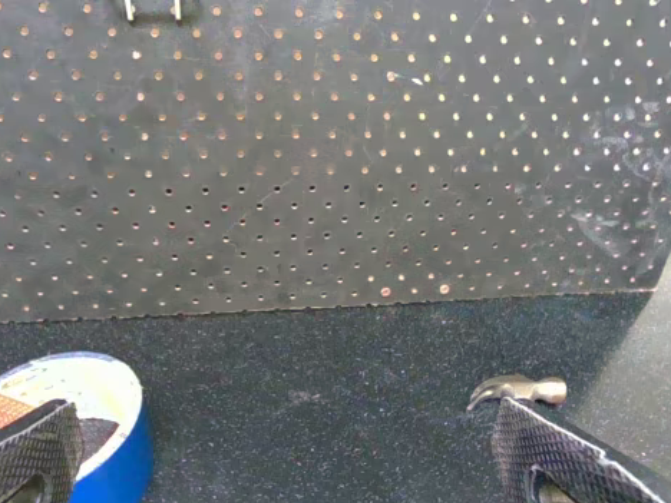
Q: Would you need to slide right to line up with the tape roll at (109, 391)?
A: No
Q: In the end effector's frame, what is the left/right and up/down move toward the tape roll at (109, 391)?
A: Left by 10.6 centimetres, down by 12.1 centimetres
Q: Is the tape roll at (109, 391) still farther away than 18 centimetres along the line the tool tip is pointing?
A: No
